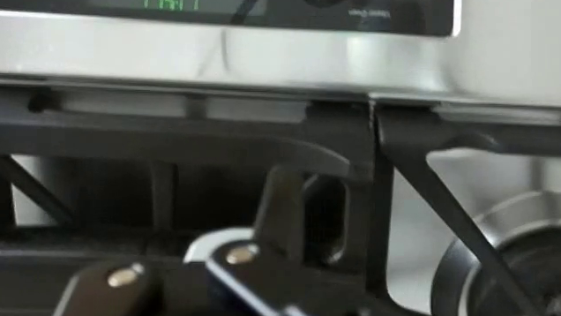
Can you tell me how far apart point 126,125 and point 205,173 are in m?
0.047

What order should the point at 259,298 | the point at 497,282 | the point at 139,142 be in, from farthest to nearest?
the point at 497,282 > the point at 139,142 > the point at 259,298

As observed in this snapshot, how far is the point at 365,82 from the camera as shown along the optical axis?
0.330 meters

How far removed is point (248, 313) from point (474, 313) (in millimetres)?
311

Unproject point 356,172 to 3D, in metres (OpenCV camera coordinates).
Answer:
(0.035, 0.006, 0.289)

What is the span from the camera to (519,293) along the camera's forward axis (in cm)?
35.7

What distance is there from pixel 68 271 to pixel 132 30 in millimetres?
123

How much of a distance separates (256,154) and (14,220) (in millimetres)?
139

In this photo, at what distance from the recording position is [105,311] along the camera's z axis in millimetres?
105

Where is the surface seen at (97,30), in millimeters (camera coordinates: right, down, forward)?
(-93, -66, 342)

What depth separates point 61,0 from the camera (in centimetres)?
34.4

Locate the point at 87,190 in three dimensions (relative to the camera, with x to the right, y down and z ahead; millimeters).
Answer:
(-100, 16, 354)

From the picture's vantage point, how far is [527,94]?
32.3 centimetres

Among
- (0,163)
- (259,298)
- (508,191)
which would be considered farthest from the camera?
(508,191)

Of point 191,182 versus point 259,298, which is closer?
point 259,298

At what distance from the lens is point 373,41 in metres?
0.332

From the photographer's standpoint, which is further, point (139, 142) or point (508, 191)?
point (508, 191)

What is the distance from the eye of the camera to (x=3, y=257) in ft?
1.057

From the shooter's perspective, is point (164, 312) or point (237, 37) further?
point (237, 37)

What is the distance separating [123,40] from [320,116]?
10.9 cm

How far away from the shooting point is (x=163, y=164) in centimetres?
32.3

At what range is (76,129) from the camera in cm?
31.2

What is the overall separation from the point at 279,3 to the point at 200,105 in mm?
67
